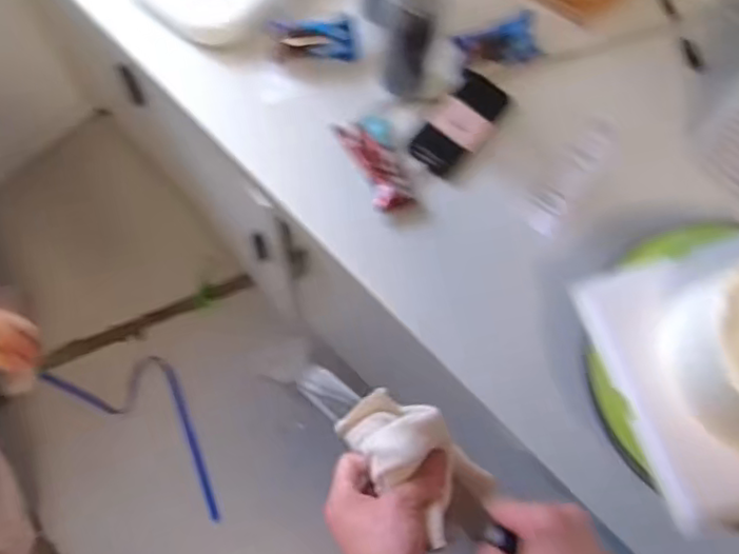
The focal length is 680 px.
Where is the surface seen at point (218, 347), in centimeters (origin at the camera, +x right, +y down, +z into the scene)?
(-35.5, 16.5, 157.1)

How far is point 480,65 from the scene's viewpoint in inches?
35.19

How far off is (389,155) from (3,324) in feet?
1.624

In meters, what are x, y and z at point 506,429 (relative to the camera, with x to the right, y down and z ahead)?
(0.153, 0.172, 0.783)

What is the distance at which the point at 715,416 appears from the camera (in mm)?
651

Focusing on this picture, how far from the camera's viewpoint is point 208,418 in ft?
4.997

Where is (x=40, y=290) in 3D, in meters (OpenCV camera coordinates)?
(-0.882, 0.036, 1.752)

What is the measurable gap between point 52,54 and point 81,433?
904mm

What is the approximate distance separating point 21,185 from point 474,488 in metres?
1.544

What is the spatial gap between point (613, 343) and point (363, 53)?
507 mm

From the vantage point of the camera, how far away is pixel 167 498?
1477 mm

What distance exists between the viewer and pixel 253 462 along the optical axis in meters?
1.485

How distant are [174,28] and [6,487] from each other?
3.026ft

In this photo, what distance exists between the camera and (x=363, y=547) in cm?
49.1

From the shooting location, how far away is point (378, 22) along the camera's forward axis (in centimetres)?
89.7

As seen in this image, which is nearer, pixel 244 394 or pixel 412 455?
pixel 412 455

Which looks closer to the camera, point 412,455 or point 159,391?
point 412,455

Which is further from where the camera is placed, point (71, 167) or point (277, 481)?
point (71, 167)

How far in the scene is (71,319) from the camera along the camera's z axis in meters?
1.763

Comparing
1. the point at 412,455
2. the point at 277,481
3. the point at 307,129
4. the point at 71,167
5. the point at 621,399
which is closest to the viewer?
the point at 412,455

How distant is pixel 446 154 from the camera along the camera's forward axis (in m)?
0.873

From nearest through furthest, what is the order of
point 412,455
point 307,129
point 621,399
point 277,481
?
point 412,455, point 621,399, point 307,129, point 277,481

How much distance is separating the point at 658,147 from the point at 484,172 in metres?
0.219
